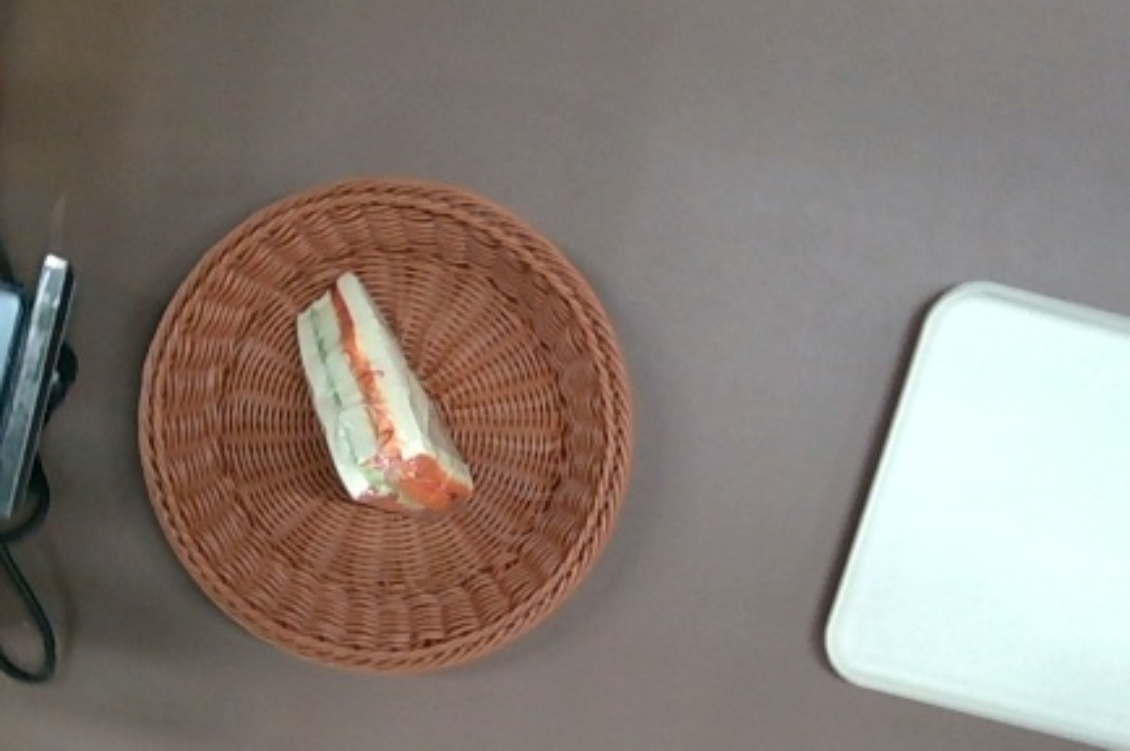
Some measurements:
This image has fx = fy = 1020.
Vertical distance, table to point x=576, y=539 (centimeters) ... 5
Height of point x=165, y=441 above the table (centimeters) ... 5
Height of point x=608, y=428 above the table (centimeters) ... 5
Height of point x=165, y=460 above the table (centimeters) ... 5
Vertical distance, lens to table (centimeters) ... 65
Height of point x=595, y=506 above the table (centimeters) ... 5
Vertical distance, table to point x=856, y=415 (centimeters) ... 0
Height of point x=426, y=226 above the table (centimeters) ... 4
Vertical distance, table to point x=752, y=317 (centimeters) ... 0
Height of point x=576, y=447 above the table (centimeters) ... 3
